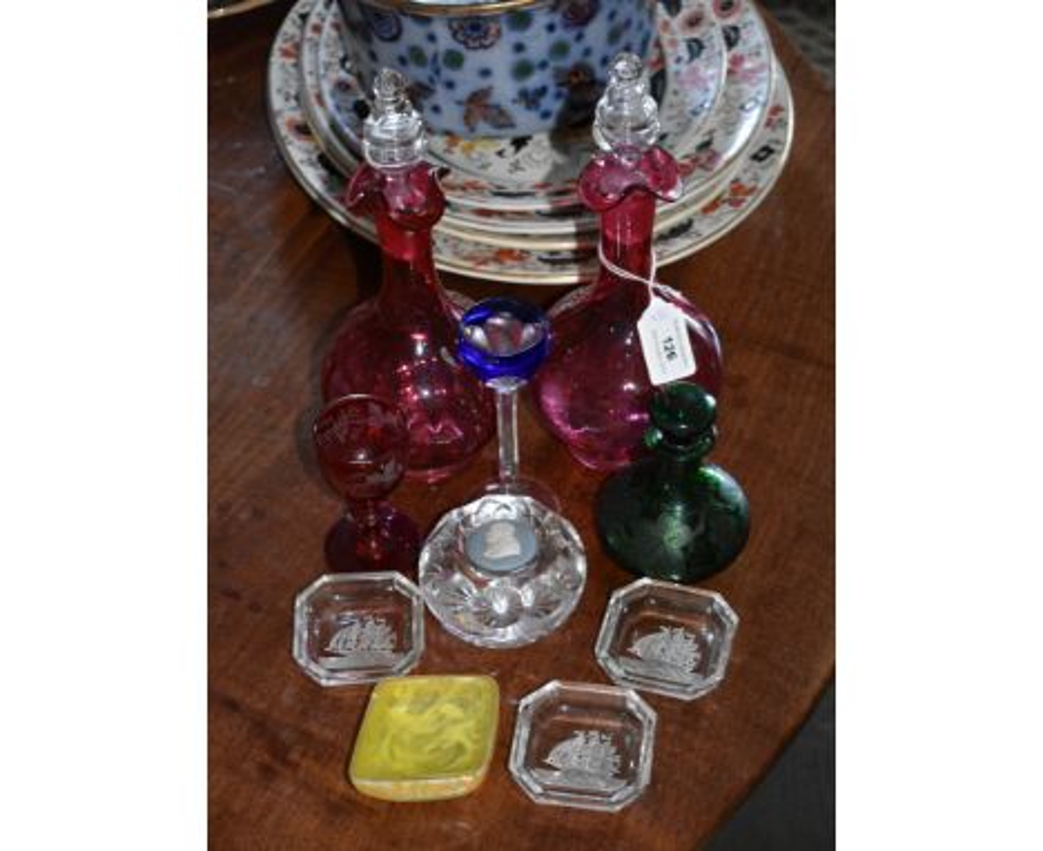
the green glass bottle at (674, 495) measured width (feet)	0.3
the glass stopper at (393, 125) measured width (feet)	0.1
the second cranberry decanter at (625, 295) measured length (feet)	0.8
